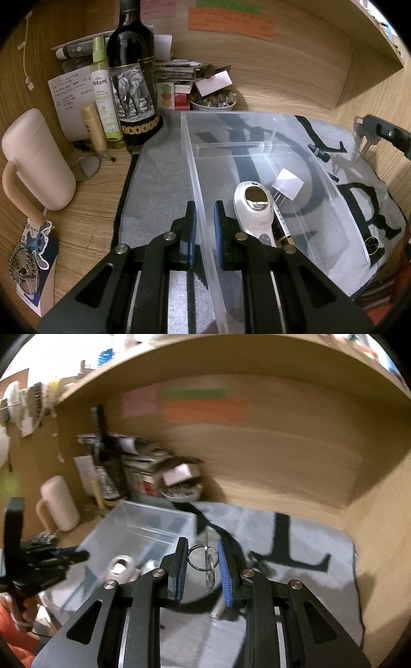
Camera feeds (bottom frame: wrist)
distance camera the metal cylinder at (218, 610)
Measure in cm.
Approximately 19.2 cm
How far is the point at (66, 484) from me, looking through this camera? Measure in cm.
Approximately 31.6 cm
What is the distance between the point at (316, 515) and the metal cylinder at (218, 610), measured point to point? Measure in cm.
Approximately 36.3 cm
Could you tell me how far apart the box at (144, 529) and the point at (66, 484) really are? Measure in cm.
Approximately 27.0 cm
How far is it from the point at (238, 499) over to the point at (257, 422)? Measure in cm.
Approximately 21.6 cm
